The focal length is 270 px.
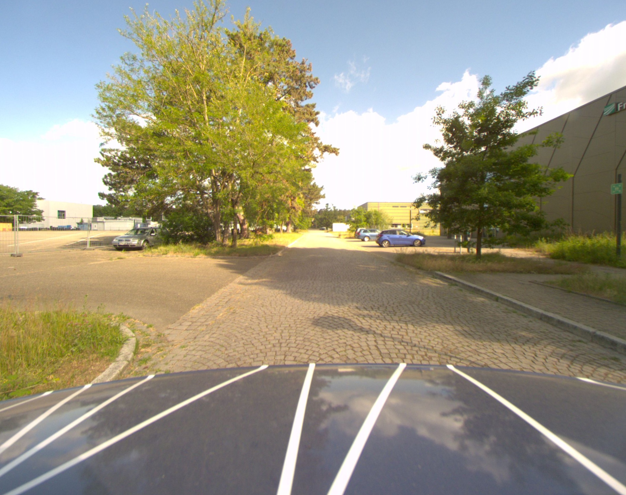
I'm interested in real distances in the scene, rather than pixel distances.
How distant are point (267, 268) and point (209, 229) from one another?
296 inches

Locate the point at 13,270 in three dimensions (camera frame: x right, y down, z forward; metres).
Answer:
(-11.06, 0.83, 9.99)

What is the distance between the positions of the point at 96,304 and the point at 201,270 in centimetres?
450

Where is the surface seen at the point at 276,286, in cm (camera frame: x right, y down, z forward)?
(-103, 108, 770)

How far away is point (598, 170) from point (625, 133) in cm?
244

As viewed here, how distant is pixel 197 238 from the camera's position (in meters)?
16.6

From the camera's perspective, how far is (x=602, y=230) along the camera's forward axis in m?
17.6

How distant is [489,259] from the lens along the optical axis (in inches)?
506

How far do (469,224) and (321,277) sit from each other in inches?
249

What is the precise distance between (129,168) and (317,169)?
49.8 ft

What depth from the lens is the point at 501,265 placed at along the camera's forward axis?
10191 mm

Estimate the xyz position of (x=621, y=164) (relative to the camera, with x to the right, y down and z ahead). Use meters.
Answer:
(19.13, -5.19, 16.30)

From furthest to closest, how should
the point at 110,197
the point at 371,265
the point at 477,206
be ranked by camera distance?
1. the point at 110,197
2. the point at 371,265
3. the point at 477,206

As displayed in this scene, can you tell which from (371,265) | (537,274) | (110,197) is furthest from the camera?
(110,197)

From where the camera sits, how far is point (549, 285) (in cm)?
713

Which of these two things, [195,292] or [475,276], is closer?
[195,292]

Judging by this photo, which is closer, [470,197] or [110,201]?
[470,197]

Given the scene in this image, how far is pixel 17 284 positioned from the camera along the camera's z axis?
7716 millimetres

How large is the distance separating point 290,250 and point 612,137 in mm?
22298

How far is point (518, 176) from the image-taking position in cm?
979

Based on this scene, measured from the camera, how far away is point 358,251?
63.1 ft

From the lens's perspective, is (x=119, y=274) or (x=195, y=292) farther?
(x=119, y=274)

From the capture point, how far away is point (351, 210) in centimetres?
4356
